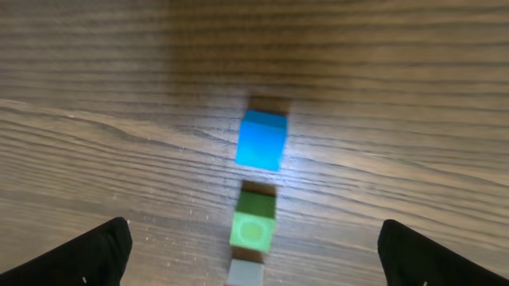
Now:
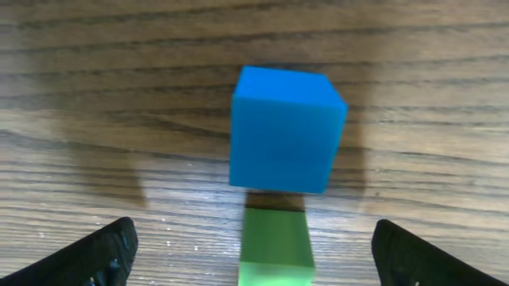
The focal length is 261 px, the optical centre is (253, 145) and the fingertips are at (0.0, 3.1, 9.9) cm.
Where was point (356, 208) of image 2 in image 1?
[306, 197]
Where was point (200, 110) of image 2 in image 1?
[223, 129]
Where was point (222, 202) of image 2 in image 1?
[227, 185]
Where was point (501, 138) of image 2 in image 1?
[382, 161]
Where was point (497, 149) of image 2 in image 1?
[382, 167]
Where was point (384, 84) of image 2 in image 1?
[317, 125]
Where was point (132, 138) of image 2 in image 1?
[185, 141]
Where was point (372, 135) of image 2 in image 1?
[312, 152]
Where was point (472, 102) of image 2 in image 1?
[364, 139]
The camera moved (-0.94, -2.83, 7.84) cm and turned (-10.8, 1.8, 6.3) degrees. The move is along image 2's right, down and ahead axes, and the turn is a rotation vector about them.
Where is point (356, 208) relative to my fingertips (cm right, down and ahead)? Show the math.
Match in image 1: (306, 197)
Lens distortion: small
Without the rotation = (306, 197) rotated by (10.8, -1.8, -6.3) degrees = (299, 142)
Shift in y = 142 − 208 = -66 px
Pixels from centre = 142 − 145 = -3 px
Depth = (focal length × move down − pixels from centre × move ahead) ÷ shift = (261 × (-2.83) − (-3) × 7.84) ÷ (-66) = (-738.63 − (-23.52)) ÷ (-66) = -715.11 ÷ (-66) = 10.8 cm
Right of the camera = (x − centre x) × depth ÷ focal length = (356 − 253) × 10.8 ÷ 261 = 4.3 cm
Down from the camera = (y − centre y) × depth ÷ focal length = (208 − 145) × 10.8 ÷ 261 = 2.6 cm
Offset = (right, down, depth) − fingertips = (4.3, 2.6, 10.8) − (0.0, 3.1, 9.9) = (4.3, -0.5, 0.9) cm
Is that point where the fingertips would close? maybe
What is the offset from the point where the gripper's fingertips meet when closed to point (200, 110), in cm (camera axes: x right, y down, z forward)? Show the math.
Match in image 1: (223, 129)
Lens distortion: small
Without the rotation = (223, 129) rotated by (10.8, -1.8, -6.3) degrees = (209, 82)
Shift in y = 82 − 110 = -28 px
Pixels from centre = 82 − 145 = -63 px
Depth = (focal length × move down − pixels from centre × move ahead) ÷ shift = (261 × (-2.83) − (-63) × 7.84) ÷ (-28) = (-738.63 − (-493.92)) ÷ (-28) = -244.71 ÷ (-28) = 8.7 cm
Right of the camera = (x − centre x) × depth ÷ focal length = (200 − 253) × 8.7 ÷ 261 = -1.8 cm
Down from the camera = (y − centre y) × depth ÷ focal length = (110 − 145) × 8.7 ÷ 261 = -1.2 cm
Offset = (right, down, depth) − fingertips = (-1.8, -1.2, 8.7) − (0.0, 3.1, 9.9) = (-1.8, -4.3, -1.2) cm
Is that point where the fingertips would close? no
